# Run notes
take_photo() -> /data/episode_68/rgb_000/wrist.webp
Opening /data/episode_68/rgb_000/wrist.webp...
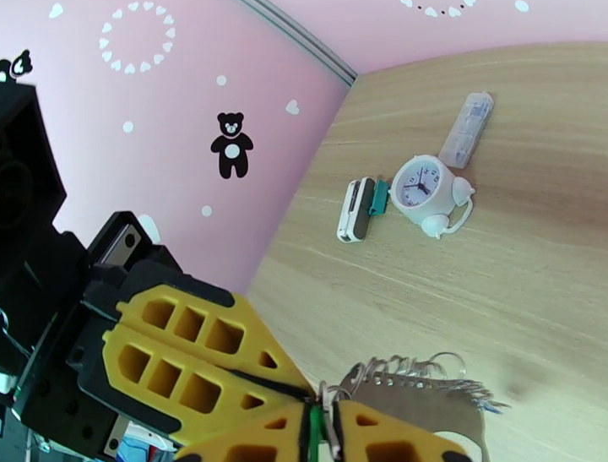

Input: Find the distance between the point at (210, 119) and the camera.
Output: 29 inches.
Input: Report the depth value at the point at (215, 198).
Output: Close to 30 inches.
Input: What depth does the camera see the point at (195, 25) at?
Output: Somewhere near 26 inches.
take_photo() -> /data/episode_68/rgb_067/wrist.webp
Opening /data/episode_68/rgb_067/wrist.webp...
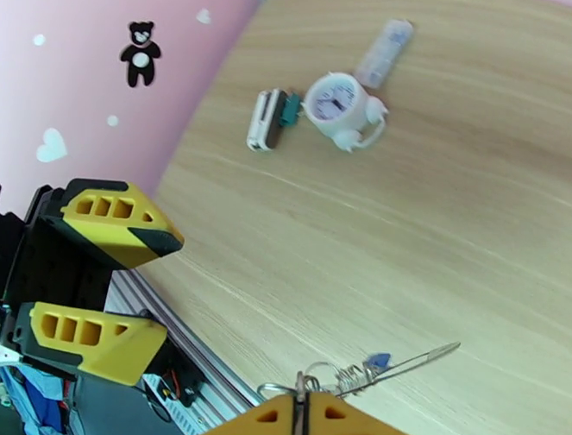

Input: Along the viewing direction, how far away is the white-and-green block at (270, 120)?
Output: Somewhere near 21 inches.
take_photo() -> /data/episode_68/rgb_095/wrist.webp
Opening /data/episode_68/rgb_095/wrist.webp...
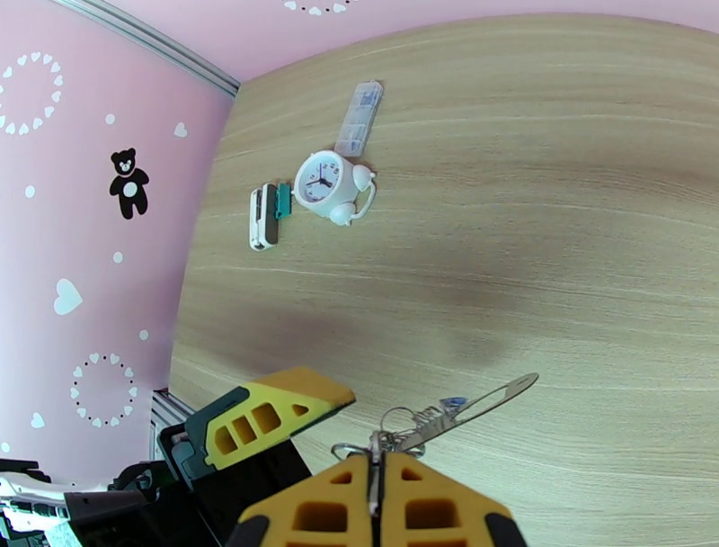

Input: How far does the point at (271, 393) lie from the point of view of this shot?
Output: Maybe 5 inches.
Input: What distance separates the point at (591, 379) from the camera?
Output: Around 13 inches.
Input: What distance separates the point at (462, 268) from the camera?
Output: Maybe 16 inches.
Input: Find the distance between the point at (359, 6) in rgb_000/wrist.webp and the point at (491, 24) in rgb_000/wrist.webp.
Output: Around 11 inches.
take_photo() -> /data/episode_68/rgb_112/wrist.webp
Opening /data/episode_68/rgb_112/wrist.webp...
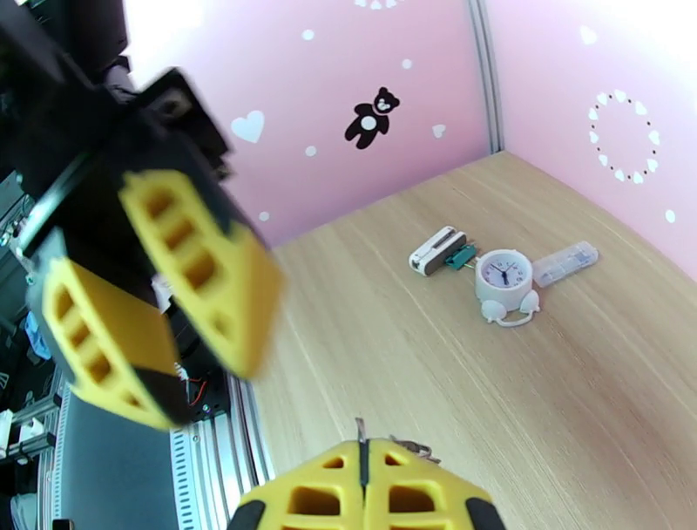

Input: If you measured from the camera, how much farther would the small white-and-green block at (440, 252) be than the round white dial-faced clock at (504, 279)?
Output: Just about 3 inches.
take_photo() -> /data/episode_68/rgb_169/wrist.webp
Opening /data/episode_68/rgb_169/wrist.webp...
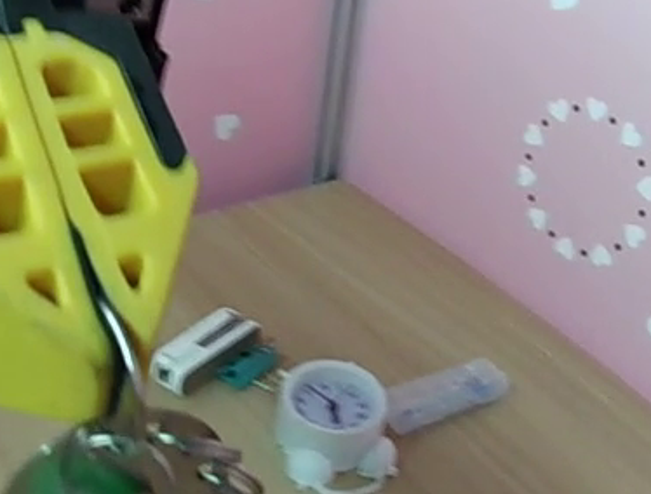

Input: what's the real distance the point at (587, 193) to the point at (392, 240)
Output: Approximately 10 inches.
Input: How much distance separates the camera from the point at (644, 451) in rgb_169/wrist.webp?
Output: It's about 24 inches away.
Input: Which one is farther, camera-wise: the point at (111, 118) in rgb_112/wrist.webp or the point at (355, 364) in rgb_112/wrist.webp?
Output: The point at (355, 364) in rgb_112/wrist.webp is further.
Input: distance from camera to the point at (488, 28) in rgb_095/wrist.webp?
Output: The depth is 18 inches.
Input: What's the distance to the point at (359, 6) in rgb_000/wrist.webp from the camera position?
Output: Depth: 23 inches.
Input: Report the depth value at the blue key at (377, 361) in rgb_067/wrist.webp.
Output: About 15 inches from the camera.
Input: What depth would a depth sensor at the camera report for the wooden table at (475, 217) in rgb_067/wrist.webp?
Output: Estimated at 14 inches.
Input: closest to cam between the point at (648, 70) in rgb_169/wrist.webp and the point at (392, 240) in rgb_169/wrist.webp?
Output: the point at (648, 70) in rgb_169/wrist.webp
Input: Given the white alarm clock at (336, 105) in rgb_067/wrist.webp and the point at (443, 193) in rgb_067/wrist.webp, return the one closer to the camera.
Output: The point at (443, 193) in rgb_067/wrist.webp is in front.
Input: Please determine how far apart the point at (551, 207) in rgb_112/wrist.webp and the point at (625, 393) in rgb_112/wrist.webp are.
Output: About 16 inches, straight-line.
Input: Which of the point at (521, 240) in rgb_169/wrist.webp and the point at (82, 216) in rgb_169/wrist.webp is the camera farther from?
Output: The point at (521, 240) in rgb_169/wrist.webp is farther.
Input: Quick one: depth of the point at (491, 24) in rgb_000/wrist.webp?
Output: Estimated at 17 inches.
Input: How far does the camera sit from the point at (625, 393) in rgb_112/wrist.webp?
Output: Its depth is about 13 inches.
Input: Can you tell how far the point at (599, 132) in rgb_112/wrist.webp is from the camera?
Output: 21 inches from the camera.
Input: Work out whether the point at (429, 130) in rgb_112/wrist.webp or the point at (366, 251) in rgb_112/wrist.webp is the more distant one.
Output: The point at (429, 130) in rgb_112/wrist.webp, by depth.
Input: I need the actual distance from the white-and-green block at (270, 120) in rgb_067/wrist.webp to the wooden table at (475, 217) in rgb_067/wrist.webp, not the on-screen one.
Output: Around 13 inches.
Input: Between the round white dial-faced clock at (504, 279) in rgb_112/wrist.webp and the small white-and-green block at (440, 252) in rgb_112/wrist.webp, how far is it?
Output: Around 5 inches.
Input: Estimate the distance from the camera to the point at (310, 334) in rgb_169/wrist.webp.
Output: 27 inches from the camera.
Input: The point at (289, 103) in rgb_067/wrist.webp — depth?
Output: About 22 inches from the camera.
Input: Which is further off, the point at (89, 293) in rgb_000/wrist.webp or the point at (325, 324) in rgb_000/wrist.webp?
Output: The point at (325, 324) in rgb_000/wrist.webp lies farther out.
